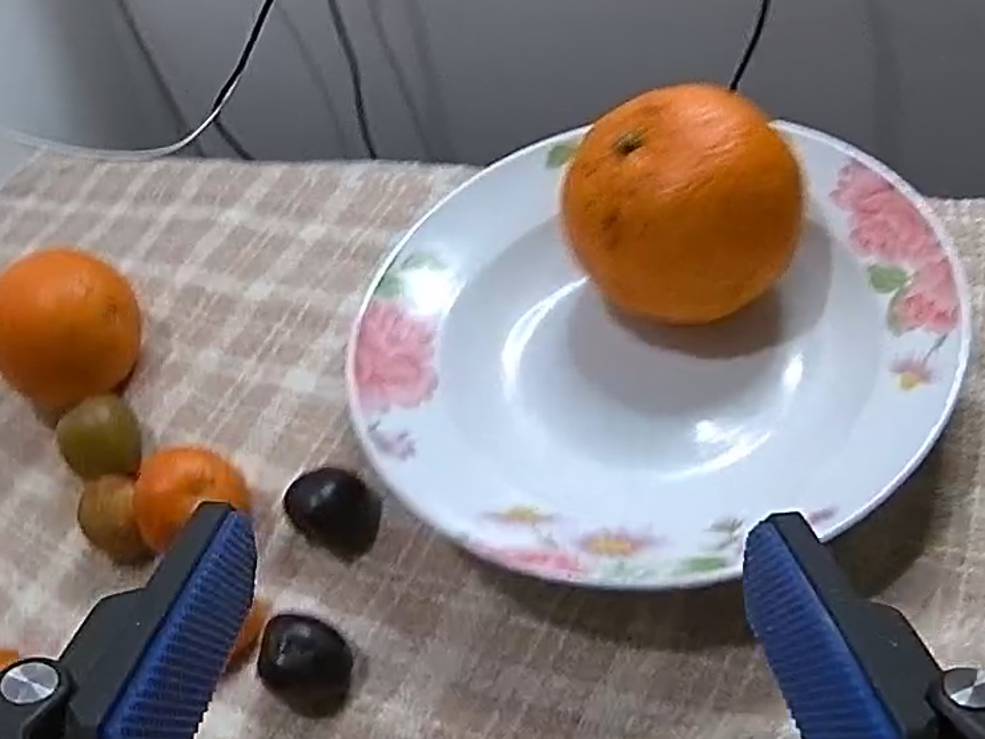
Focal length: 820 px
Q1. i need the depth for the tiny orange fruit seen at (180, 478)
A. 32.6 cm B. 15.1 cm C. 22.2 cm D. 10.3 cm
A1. C. 22.2 cm

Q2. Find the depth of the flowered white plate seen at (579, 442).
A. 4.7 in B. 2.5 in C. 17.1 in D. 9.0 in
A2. D. 9.0 in

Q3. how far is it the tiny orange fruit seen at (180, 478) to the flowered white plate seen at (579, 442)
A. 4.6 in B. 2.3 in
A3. A. 4.6 in

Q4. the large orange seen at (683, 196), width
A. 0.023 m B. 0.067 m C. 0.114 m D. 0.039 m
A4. B. 0.067 m

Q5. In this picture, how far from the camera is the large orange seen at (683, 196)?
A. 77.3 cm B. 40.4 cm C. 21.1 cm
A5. C. 21.1 cm

